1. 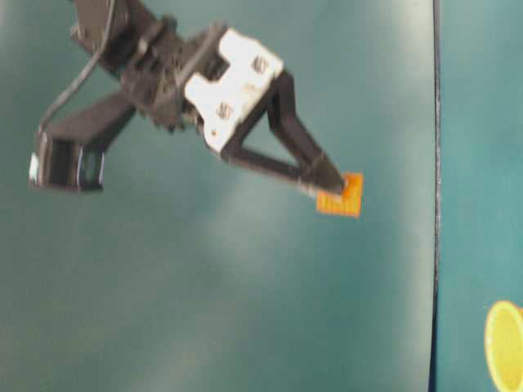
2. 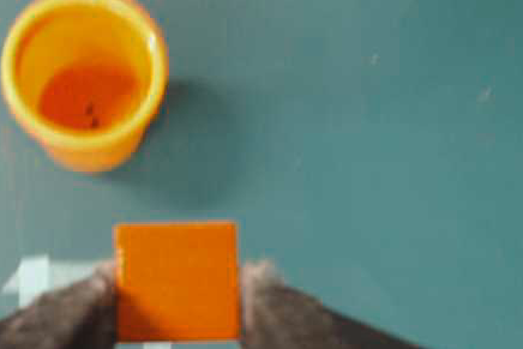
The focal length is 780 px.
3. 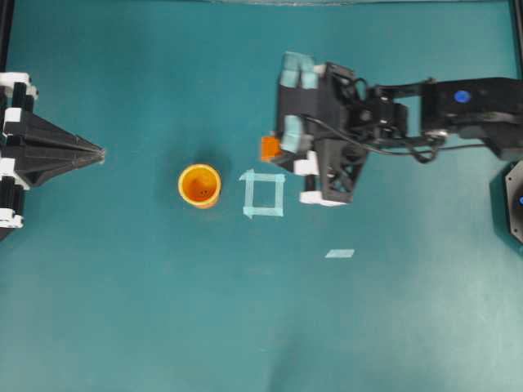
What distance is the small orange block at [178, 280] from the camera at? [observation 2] 6.1 in
